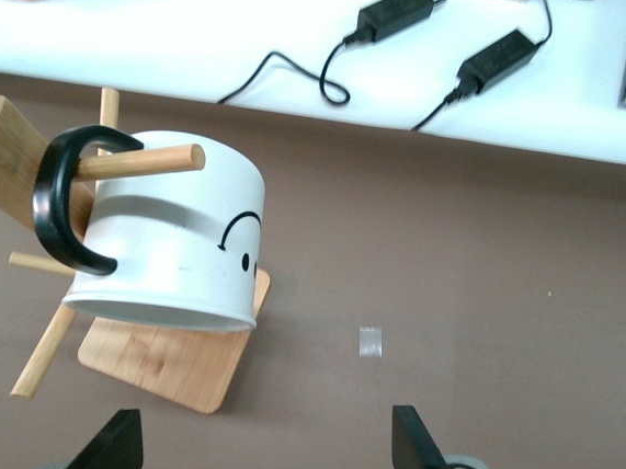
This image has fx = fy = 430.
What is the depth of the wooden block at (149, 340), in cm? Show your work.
True size ~ 15.9 cm
Edge pixels: (96, 319), (233, 375)
Size in pixels = sqrt((233 - 96)**2 + (375 - 319)**2) = 148 px
Distance = focal length * true size / size in pixels = 430 * 15.9 / 148 = 46.2 cm
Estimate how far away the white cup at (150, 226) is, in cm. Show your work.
True size ~ 8.2 cm
Edge pixels: (90, 220), (259, 239)
Size in pixels = sqrt((259 - 90)**2 + (239 - 220)**2) = 170 px
Distance = focal length * true size / size in pixels = 430 * 8.2 / 170 = 20.7 cm
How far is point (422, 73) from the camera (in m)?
0.60
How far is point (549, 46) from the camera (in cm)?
62.5
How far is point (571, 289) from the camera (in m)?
0.49
